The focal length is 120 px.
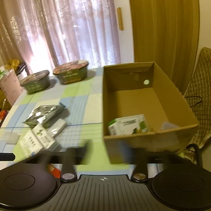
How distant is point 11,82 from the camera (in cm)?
106.2

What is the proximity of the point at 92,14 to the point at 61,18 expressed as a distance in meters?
0.370

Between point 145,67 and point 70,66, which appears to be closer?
point 145,67

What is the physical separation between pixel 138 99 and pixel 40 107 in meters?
0.390

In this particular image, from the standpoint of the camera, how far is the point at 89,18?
3.737 ft

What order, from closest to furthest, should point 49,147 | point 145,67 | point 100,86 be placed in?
point 49,147, point 145,67, point 100,86

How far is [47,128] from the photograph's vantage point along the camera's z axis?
0.427 meters

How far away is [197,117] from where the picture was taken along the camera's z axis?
650 millimetres

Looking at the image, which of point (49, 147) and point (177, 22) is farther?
point (177, 22)

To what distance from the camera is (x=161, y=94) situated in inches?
16.67

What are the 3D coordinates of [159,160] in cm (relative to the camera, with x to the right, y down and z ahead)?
(3.7, 3.7, 7.0)

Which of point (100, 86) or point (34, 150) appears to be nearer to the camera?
point (34, 150)

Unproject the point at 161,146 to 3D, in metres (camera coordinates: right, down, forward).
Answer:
(0.127, 0.091, 0.244)

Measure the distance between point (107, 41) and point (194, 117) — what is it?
1.397m

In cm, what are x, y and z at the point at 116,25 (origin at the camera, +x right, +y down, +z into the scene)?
(12.6, -92.9, 119.4)

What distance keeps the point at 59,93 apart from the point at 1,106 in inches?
37.75

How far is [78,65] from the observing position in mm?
607

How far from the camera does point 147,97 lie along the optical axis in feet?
1.578

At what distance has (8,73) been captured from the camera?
1.017m

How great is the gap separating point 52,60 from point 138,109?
1409 mm

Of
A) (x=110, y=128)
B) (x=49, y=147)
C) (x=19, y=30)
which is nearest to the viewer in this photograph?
(x=110, y=128)

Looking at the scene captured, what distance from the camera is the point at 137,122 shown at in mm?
297

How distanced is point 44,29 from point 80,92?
3.943 feet
